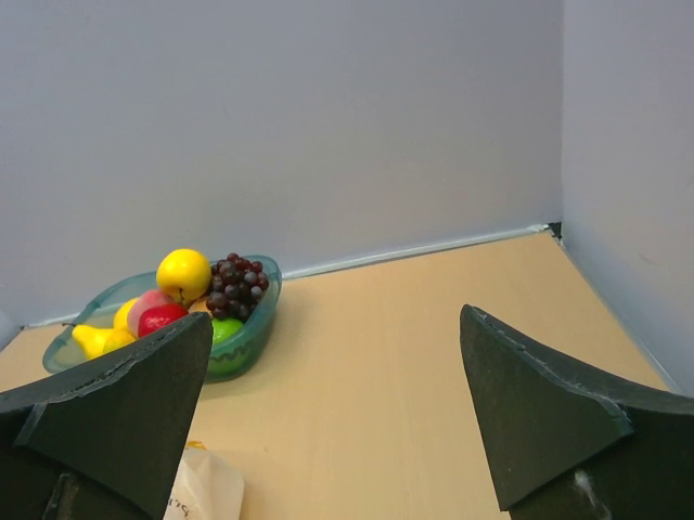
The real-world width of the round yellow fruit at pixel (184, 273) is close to 0.078 meters.
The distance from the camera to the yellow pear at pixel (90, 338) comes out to 0.676 meters.
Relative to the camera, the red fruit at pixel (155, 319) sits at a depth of 0.581 meters.
